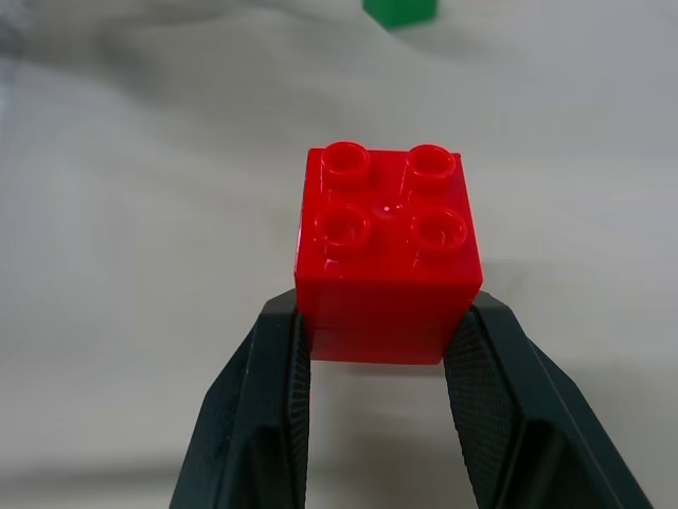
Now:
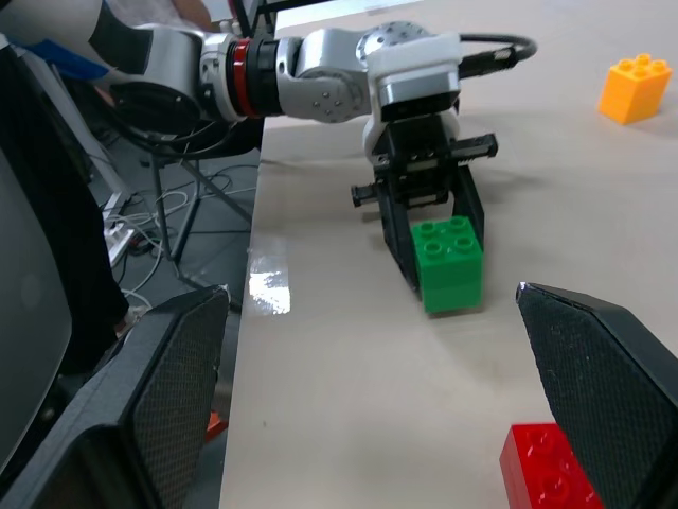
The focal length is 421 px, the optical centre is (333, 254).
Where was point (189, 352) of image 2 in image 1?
on the gripper
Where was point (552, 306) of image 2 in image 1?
on the gripper
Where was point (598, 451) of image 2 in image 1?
on the gripper
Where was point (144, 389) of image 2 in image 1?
on the gripper
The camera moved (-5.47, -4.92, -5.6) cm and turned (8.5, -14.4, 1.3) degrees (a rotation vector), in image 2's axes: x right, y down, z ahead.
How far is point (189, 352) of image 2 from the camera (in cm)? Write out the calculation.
Match in image 1: it moves with the camera, so can't triangulate
Depth by eye: about 7.5 cm
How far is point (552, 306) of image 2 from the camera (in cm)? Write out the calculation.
Match in image 1: it moves with the camera, so can't triangulate
Depth by eye: about 8.6 cm
